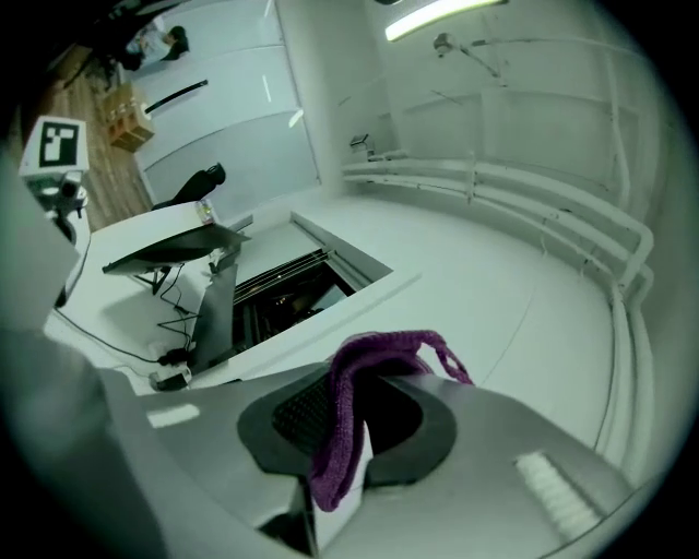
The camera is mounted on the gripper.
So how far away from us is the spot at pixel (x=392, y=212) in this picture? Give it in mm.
about 1613 millimeters
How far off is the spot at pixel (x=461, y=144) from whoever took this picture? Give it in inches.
about 57.2 inches
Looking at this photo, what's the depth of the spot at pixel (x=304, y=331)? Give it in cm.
about 62.9 centimeters
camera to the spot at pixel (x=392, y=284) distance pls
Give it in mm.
about 758 millimeters
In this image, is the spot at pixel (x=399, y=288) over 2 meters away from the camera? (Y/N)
N
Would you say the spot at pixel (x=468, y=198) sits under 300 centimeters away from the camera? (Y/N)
Y
